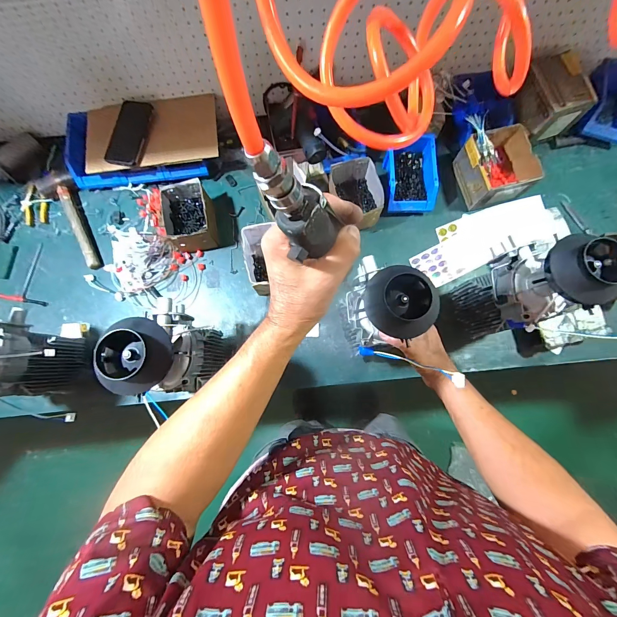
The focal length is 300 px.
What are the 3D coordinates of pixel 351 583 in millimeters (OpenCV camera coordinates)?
(27, 170, 187)

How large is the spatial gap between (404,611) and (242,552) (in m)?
0.110

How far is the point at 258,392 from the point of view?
30.7 centimetres

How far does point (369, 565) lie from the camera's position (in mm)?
207

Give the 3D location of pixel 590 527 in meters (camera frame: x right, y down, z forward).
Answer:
(0.275, 0.214, 0.295)

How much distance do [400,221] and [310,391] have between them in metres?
0.845

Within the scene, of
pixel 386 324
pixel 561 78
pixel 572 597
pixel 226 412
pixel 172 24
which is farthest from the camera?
pixel 561 78

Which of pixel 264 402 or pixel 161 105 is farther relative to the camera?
pixel 161 105

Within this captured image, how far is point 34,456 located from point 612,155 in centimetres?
243.4

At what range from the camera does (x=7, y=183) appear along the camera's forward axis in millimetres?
827

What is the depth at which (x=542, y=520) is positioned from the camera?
1.045 feet

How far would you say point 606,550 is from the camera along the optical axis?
27.4cm

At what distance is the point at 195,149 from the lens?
73.5 centimetres

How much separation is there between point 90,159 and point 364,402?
122.9 centimetres

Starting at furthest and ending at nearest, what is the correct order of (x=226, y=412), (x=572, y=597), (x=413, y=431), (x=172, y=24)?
(x=413, y=431) → (x=172, y=24) → (x=226, y=412) → (x=572, y=597)

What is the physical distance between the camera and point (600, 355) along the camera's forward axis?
0.719m

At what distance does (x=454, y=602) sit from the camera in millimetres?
172

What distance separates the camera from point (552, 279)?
441 mm

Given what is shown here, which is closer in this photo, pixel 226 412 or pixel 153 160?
pixel 226 412

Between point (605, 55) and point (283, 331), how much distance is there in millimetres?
1090

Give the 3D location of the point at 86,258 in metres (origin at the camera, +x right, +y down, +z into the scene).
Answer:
(-0.562, -0.126, 0.765)

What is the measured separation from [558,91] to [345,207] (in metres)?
0.786
